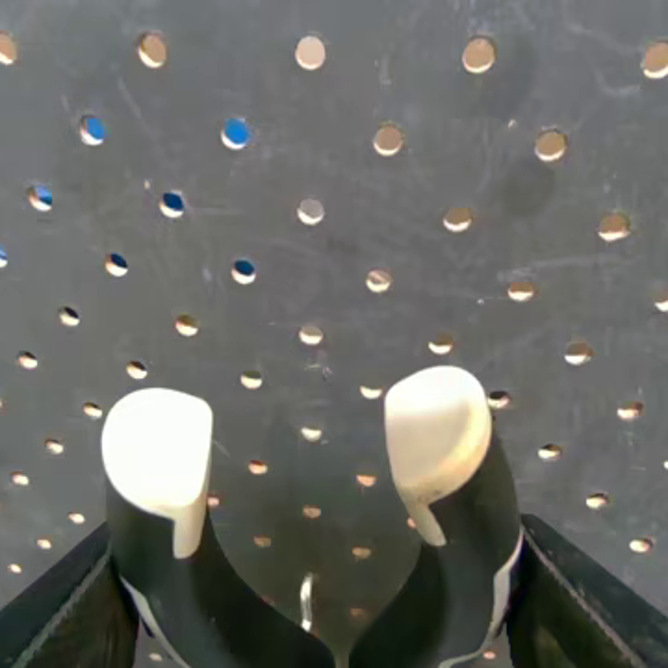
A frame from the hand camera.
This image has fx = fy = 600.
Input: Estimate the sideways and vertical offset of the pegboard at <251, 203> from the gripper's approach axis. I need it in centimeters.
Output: 1.3 left, 4.8 up
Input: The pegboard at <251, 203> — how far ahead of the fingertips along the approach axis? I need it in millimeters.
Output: 38
